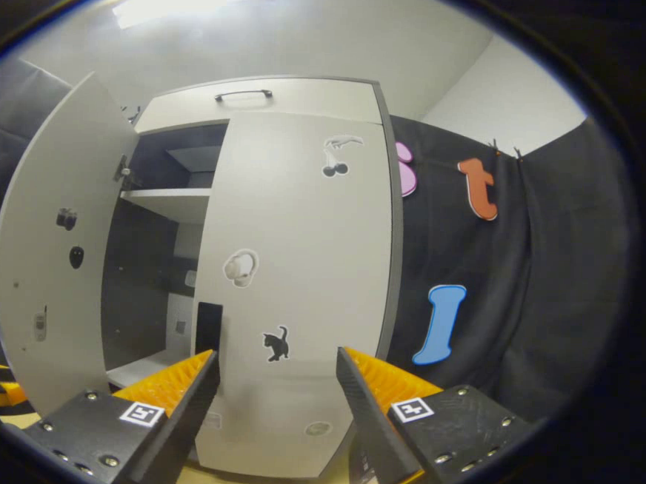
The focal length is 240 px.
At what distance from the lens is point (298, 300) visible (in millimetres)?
275

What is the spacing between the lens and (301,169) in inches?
12.23

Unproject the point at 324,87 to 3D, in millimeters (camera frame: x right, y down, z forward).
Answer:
(23, -349, 385)

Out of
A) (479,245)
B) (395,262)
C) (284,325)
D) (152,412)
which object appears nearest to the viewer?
(152,412)

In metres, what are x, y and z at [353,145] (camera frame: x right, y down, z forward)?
(0.052, -0.164, 0.332)

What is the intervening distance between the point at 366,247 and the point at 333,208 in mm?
71

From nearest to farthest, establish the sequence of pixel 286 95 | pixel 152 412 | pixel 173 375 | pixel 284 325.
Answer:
pixel 152 412 → pixel 173 375 → pixel 284 325 → pixel 286 95

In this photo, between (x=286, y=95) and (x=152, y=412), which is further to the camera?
(x=286, y=95)

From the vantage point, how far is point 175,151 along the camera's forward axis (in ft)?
1.495

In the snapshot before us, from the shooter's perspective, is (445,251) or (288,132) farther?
(445,251)

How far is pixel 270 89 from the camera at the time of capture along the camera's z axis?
376 mm

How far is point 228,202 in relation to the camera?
0.287 metres

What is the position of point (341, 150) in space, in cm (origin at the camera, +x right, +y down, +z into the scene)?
(3.1, -15.1, 32.6)

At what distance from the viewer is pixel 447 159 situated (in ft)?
2.423

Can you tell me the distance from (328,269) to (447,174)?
68.6 centimetres

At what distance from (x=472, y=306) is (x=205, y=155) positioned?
3.078 ft

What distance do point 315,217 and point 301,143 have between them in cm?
13.1

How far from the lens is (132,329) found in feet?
1.239

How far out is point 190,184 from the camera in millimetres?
605

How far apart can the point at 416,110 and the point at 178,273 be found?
2.119 m

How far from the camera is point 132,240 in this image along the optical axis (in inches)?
15.65

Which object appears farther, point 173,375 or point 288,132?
point 288,132

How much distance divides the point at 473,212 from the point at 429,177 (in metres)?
0.202
